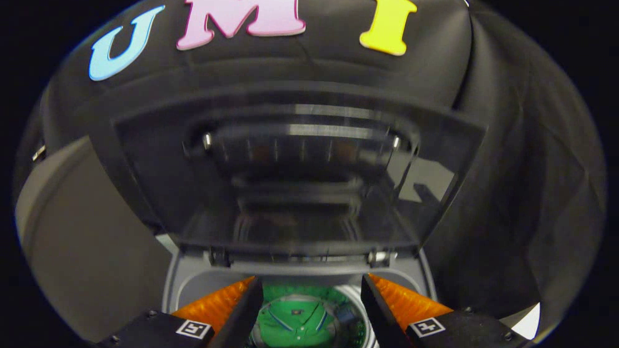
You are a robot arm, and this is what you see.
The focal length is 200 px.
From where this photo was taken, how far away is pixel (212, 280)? 23.5 cm
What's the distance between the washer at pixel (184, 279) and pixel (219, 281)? 5.8 cm
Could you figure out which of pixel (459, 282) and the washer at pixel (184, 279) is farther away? Pixel (459, 282)
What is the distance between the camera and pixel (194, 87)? 46.0 cm
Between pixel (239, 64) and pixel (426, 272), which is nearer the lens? Pixel (426, 272)
